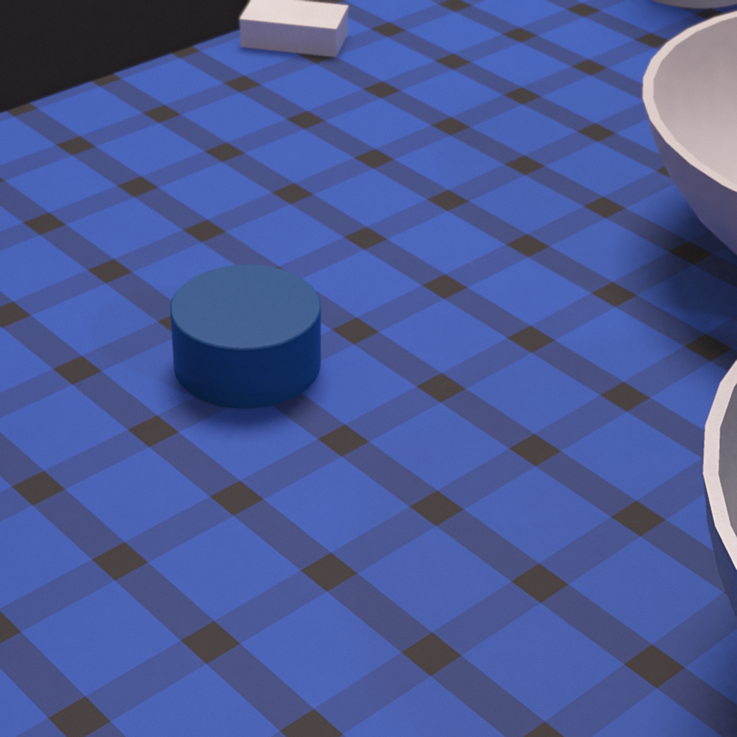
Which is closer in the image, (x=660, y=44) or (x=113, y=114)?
(x=113, y=114)

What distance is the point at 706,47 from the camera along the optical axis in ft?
1.773

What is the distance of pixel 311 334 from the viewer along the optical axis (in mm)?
454

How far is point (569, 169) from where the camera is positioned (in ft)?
1.847

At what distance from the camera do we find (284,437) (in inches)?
17.54

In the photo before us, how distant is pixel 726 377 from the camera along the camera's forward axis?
36.8 centimetres

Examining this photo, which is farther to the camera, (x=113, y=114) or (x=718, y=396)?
(x=113, y=114)

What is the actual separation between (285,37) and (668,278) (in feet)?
0.633

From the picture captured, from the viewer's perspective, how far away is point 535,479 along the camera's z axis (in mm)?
433

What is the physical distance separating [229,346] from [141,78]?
19.9 cm

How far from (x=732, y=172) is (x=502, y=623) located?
209 mm

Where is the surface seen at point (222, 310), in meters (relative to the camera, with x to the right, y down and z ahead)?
(-0.039, -0.016, 0.457)

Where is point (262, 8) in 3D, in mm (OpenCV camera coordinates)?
(-40, -135, 634)

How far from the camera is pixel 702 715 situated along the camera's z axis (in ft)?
1.213

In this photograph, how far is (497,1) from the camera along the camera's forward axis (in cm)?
67.0

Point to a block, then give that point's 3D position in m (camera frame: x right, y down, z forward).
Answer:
(294, 26), at (-0.027, -0.126, 0.624)

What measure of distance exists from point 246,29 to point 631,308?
20.9cm

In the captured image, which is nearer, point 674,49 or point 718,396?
point 718,396
